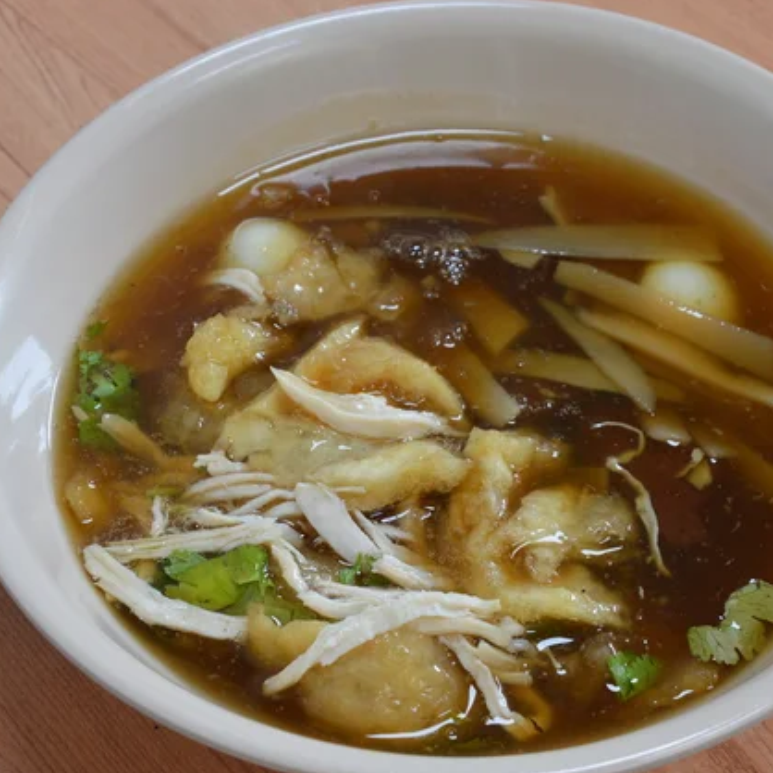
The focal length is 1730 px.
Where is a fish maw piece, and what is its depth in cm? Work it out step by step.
Pixel: (385, 687)
Endpoints: (300, 701), (463, 675)
Size in the image = sqrt((463 - 300)^2 + (701 - 675)^2) = 165 px
Actual size: about 2.9 cm
Distance = focal length * actual size / size in the image = 1730 * 2.9 / 165 = 30.4 cm
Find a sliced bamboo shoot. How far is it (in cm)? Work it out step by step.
Pixel: (607, 241)
Endpoints: (472, 237), (718, 246)
Size in the image = sqrt((718 - 472)^2 + (246 - 237)^2) = 246 px
Actual size: about 5.3 cm
Distance = focal length * actual size / size in the image = 1730 * 5.3 / 246 = 37.3 cm
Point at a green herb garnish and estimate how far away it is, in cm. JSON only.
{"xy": [742, 624], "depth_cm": 31.9}
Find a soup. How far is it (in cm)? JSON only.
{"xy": [457, 444], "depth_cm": 34.4}
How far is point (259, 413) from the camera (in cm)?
34.2
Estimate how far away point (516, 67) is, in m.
0.374
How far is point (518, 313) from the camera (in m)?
0.368
